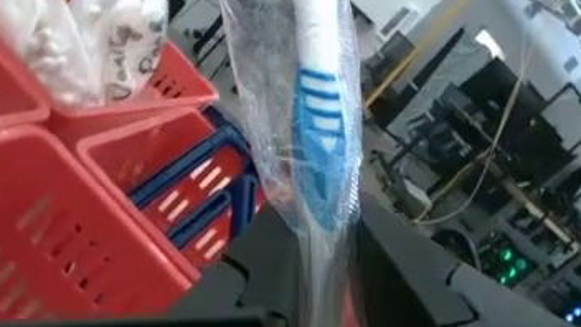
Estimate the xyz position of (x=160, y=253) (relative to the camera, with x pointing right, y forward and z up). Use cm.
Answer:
(-4.2, 17.3, -2.9)

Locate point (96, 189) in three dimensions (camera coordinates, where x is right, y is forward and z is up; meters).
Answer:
(-0.063, 0.172, -0.008)

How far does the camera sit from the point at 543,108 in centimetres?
458.3

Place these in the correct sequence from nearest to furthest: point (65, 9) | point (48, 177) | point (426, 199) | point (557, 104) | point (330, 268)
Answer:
point (330, 268), point (48, 177), point (65, 9), point (426, 199), point (557, 104)

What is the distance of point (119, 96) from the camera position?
26.2cm

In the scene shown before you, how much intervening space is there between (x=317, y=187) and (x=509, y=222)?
4.954 metres

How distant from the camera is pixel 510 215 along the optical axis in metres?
4.659

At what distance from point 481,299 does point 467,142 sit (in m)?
4.807

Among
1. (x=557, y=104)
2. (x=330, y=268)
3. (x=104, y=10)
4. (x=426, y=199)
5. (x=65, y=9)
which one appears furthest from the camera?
(x=557, y=104)

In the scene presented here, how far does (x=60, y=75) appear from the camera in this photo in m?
0.188

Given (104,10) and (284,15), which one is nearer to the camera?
(284,15)

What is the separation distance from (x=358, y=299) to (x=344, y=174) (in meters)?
0.023

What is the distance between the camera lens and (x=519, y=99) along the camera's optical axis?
4468 mm

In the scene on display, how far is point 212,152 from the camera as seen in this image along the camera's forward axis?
27.3 cm

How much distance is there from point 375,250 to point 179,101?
0.207 metres

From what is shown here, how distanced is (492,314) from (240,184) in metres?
0.206

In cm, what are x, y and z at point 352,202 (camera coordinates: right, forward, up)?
(1.2, 10.3, -0.7)

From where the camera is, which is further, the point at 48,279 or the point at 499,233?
the point at 499,233

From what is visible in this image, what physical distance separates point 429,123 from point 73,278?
15.614ft

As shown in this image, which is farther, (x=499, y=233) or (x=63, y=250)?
(x=499, y=233)

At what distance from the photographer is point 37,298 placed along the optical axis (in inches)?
6.92

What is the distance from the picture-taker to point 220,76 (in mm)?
3528

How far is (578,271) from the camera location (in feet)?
16.858
